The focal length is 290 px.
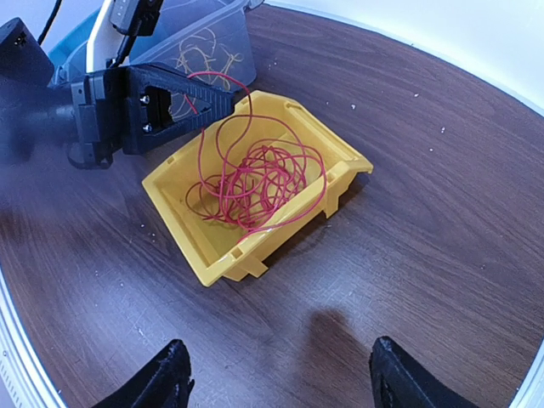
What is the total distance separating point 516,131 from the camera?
27.5 cm

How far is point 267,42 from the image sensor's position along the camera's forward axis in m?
0.407

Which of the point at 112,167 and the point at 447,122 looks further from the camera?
the point at 112,167

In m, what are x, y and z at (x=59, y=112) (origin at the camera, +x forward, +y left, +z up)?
(0.181, 0.176, 0.073)

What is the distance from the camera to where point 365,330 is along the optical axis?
0.773 ft

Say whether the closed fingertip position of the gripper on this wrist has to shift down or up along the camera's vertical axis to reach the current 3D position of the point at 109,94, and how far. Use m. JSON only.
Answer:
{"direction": "up", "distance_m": 0.125}

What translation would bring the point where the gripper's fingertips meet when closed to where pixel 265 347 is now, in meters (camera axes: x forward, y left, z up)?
(0.154, 0.012, -0.081)

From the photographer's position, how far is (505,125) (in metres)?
0.281

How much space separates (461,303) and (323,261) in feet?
0.473

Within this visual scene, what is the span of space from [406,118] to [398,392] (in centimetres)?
31.2

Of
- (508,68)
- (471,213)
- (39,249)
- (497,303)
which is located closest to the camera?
(497,303)

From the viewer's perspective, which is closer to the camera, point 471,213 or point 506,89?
point 471,213

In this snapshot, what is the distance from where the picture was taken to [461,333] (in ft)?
0.700

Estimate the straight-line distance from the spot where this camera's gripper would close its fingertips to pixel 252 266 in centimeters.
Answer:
15.2

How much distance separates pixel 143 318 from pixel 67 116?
0.719ft

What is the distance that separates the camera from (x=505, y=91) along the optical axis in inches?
12.09

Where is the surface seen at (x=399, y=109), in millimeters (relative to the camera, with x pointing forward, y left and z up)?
(316, -150, 112)

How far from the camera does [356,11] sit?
0.402 metres

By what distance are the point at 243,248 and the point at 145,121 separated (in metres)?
0.117

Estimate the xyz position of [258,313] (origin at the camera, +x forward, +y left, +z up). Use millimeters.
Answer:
(260, 16, -105)

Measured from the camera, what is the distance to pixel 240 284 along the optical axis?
0.898 feet

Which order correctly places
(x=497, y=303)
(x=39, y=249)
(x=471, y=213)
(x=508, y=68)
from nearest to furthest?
(x=497, y=303) < (x=471, y=213) < (x=508, y=68) < (x=39, y=249)

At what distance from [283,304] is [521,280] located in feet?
0.823

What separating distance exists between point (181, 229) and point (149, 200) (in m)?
0.139

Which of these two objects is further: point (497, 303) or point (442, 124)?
point (442, 124)

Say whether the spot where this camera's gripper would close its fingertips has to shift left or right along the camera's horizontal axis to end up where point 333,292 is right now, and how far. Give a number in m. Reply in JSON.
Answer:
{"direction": "right", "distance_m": 0.051}

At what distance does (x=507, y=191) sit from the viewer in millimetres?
252
